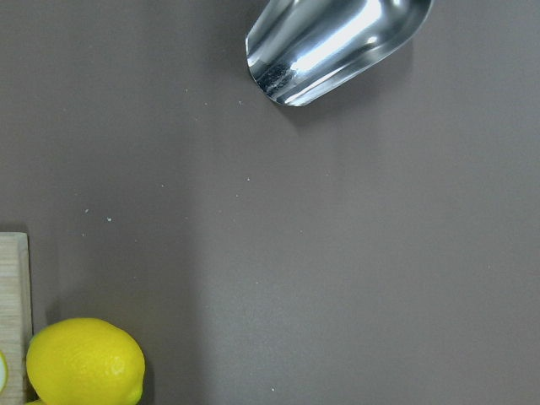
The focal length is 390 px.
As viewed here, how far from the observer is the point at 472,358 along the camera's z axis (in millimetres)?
340

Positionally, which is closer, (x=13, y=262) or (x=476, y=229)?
(x=13, y=262)

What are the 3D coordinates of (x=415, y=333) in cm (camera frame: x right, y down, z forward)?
(12.5, 11.5, 33.7)

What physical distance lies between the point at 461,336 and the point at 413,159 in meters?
0.160

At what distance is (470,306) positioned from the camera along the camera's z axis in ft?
1.105

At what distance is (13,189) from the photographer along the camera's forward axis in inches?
12.57

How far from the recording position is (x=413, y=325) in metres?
0.336

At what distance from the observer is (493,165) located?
328 mm

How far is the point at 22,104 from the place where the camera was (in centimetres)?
31.5

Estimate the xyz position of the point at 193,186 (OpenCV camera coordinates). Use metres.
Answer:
(-0.064, -0.012, 0.323)

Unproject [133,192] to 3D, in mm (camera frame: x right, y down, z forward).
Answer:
(-113, -7, 322)

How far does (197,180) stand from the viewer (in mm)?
323

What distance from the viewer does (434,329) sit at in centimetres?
33.7

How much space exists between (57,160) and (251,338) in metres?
0.218

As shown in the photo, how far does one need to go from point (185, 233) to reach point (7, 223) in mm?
146

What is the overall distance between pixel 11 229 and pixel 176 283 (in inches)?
5.63

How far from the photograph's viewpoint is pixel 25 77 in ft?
1.029

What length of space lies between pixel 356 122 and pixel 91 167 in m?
0.221

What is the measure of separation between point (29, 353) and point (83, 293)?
0.189 ft
